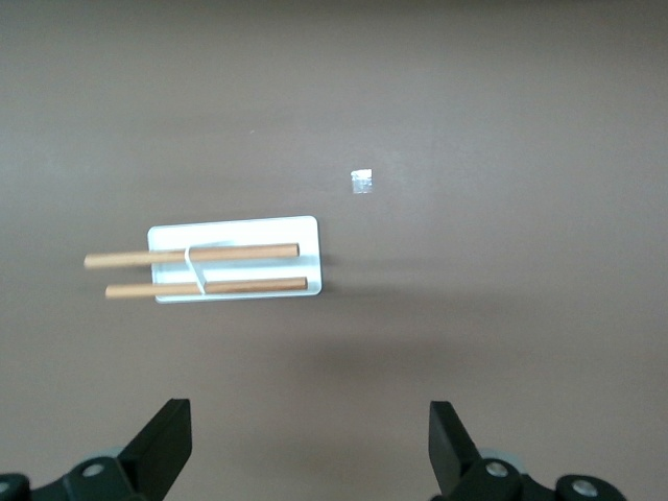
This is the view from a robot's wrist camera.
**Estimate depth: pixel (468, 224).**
I'd estimate 52 centimetres.

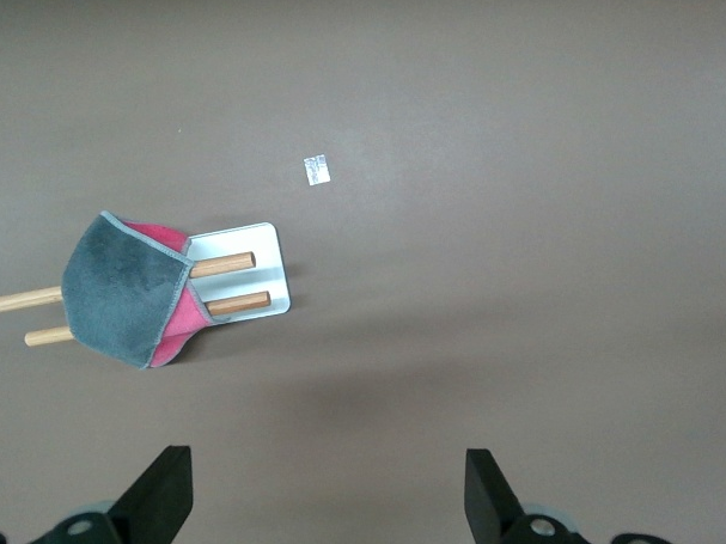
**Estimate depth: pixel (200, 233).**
I'd estimate 54 centimetres.

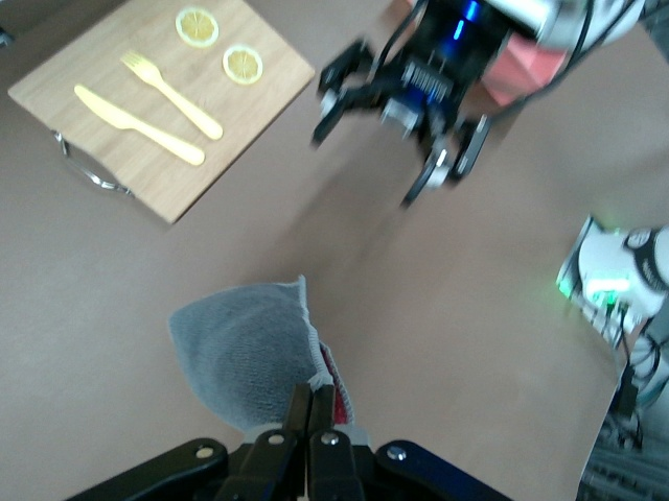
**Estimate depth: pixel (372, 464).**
I'd estimate 11 centimetres.

